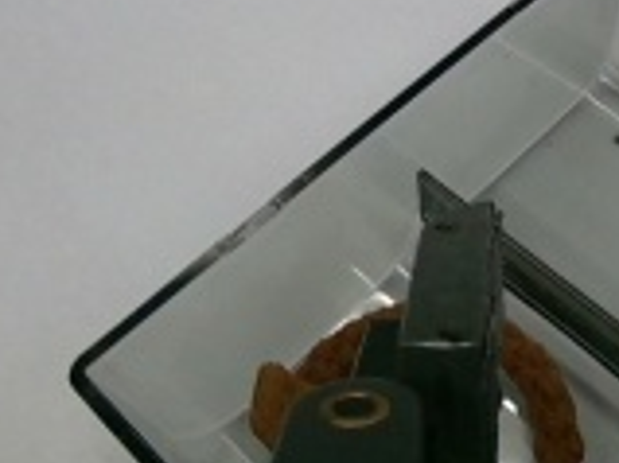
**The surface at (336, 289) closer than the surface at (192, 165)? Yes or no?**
Yes.

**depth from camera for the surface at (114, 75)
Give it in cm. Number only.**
20.5

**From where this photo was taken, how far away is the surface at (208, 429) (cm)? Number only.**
15.0

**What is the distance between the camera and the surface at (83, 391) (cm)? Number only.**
11.6

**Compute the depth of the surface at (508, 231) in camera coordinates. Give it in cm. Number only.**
16.3

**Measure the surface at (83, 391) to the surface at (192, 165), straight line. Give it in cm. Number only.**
8.0

